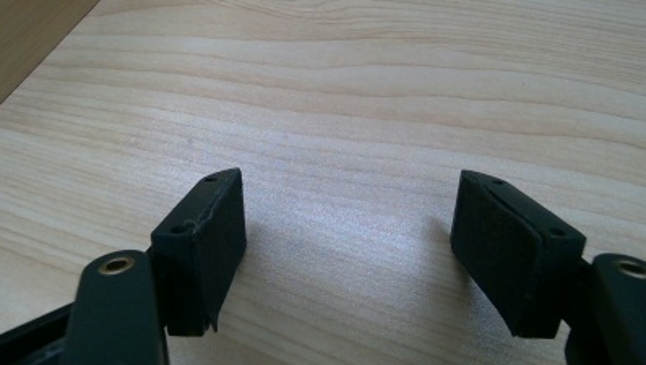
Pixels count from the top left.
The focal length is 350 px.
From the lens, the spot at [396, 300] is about 9.8 cm away.
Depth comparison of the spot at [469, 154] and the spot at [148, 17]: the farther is the spot at [148, 17].
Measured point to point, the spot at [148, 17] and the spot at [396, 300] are 15.6 cm apart.
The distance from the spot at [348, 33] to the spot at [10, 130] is 13.3 cm.
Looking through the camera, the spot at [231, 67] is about 14.1 cm away.
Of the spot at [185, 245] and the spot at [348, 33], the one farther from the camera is the spot at [348, 33].
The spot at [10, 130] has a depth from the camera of 12.5 cm.
